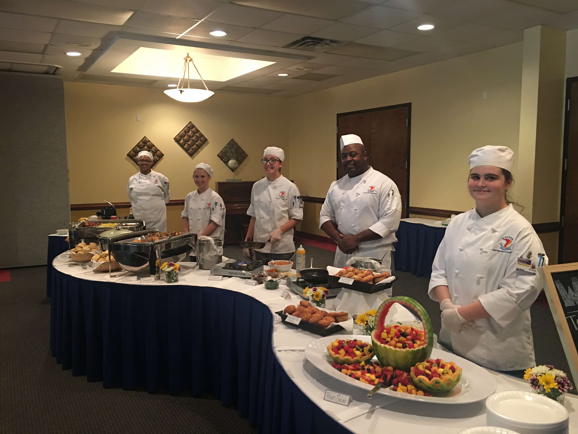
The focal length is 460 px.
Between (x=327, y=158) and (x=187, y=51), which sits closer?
(x=187, y=51)

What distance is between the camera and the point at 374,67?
6.26m

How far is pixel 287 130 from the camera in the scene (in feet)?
30.6

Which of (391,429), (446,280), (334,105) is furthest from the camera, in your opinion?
(334,105)

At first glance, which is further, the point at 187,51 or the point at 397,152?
the point at 397,152

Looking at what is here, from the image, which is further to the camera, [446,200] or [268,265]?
[446,200]

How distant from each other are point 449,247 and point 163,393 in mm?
1984

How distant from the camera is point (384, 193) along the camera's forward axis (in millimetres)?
2988

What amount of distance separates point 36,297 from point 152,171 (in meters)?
2.16

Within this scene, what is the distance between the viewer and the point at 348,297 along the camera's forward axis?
2113 mm

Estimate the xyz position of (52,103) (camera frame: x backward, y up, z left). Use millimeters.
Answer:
(-6457, 1594, 3329)

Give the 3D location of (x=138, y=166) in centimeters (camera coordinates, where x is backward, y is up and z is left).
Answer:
(-768, 84, 251)

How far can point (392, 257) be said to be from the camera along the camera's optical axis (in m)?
3.49

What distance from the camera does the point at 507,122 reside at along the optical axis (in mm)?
5203

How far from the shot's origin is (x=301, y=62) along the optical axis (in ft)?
19.0

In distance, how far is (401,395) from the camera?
50.0 inches

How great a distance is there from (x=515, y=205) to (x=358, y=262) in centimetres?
303

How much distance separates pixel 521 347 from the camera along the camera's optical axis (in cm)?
172

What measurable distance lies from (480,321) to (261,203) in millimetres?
2462

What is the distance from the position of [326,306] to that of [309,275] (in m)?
0.24

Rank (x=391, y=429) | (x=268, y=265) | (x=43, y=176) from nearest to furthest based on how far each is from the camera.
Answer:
(x=391, y=429)
(x=268, y=265)
(x=43, y=176)

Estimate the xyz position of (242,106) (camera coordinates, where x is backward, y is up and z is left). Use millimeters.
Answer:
(-8688, 2090, 875)

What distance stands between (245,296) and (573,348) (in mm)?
1636
